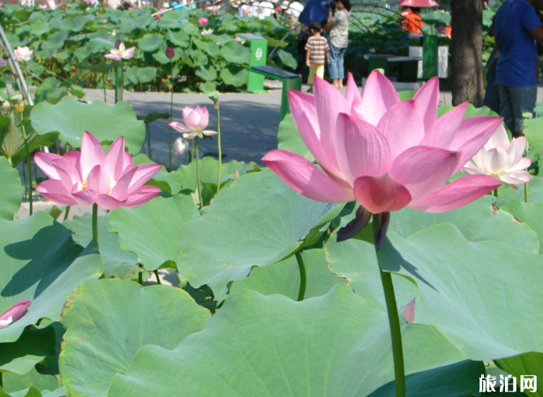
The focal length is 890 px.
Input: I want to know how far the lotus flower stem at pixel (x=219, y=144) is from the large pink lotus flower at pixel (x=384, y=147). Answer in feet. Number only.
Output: 3.4
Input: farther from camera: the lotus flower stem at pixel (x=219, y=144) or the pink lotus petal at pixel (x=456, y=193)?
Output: lotus flower stem
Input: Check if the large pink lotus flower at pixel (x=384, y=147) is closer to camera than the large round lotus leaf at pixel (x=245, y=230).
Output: Yes.
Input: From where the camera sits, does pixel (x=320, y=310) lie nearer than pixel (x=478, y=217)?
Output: Yes.
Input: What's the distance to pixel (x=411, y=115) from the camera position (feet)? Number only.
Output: 3.0
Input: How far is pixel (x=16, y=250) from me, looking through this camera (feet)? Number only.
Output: 4.5
